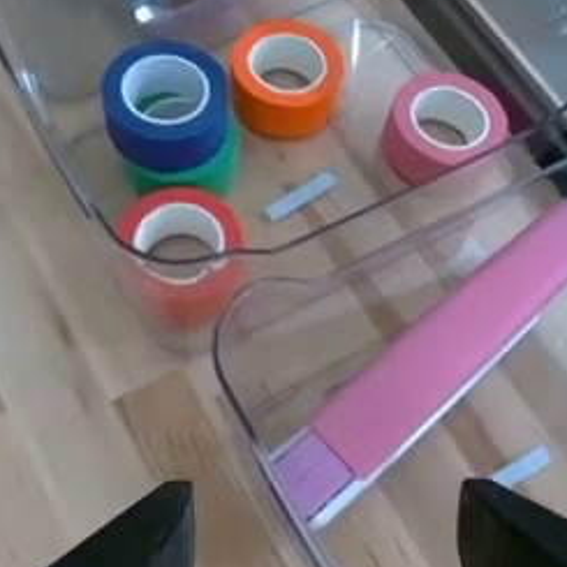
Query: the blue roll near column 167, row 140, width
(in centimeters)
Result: 5.9
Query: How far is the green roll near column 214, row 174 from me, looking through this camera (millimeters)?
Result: 384
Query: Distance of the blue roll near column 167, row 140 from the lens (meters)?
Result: 0.355
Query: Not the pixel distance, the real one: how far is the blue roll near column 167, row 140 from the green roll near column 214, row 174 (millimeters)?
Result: 36
